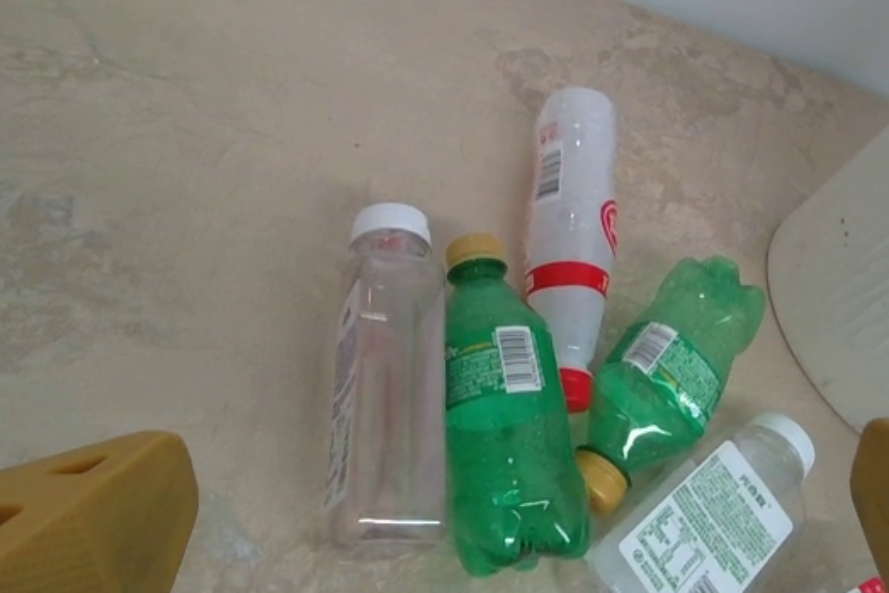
1. how far sideways is the yellow cap at [607, 485] from the tool tip
Use mm. No need to be exact.
44 mm to the right
2. How far ahead of the fingertips is the yellow cap at [607, 485], measured along the gripper's pointing direction? Use mm. No need to be exact.
157 mm
3. Do I correct left or right to get aligned with the white cap at [379, 216]?
left
4. How far past the fingertips, in the pointing direction, is the white cap at [379, 216]? Use mm. No need to be exact.
226 mm
5. Quick sanity check: is the green bottle at [660, 383] closer than 200 mm to the end effector tips? True or false?
false
6. Seen from my wrist camera, is the yellow cap at [607, 485] above or below my line, and how far? Use mm. No need to be exact.
183 mm down
